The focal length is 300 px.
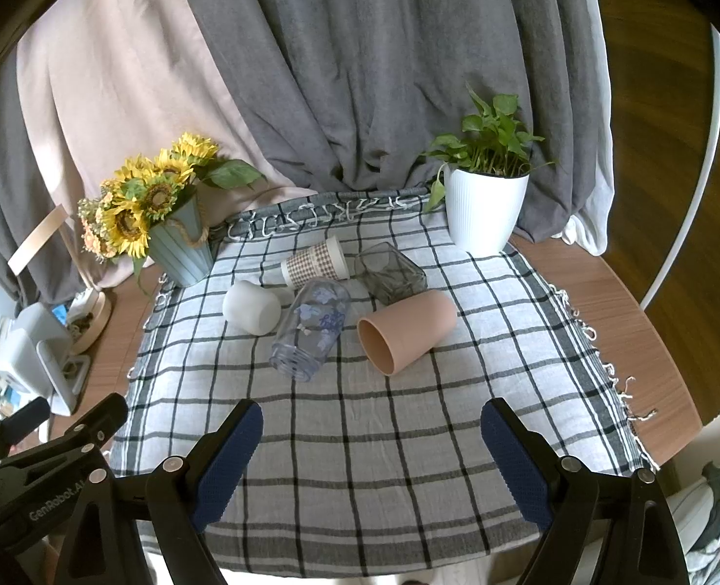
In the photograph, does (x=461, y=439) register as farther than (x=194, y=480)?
Yes

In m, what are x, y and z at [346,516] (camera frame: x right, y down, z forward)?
(-0.016, 0.219, 0.236)

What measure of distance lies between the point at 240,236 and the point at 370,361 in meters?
0.427

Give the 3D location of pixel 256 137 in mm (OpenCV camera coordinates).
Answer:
(-223, -336, 559)

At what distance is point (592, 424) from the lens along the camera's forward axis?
0.253 metres

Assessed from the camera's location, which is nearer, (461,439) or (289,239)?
(461,439)

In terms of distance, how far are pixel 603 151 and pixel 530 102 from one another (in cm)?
16.4

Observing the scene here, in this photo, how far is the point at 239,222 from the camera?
609mm

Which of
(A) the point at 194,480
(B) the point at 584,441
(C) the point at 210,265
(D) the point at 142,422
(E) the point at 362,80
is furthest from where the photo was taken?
(C) the point at 210,265

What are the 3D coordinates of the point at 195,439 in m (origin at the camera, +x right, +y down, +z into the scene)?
(-0.213, 0.182, 0.308)

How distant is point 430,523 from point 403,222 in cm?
51.7

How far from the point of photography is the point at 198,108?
425mm

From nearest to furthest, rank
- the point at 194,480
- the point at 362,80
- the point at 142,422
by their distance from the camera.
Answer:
the point at 194,480 → the point at 142,422 → the point at 362,80

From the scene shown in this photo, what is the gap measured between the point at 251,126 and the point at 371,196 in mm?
304

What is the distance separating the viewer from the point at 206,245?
534mm

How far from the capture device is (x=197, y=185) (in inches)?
20.07

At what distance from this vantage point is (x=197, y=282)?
0.538 meters

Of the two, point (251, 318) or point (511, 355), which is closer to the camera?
point (511, 355)

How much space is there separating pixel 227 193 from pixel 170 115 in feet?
0.727

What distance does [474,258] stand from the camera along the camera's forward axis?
486 mm

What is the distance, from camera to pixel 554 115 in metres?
0.351

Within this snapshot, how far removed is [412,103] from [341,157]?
17.5 cm

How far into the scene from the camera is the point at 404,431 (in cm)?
29.7
